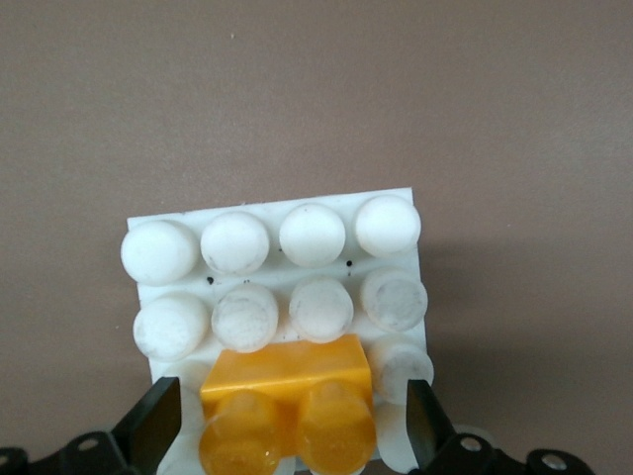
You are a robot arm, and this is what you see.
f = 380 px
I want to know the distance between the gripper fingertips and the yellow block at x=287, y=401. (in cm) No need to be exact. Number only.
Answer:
2
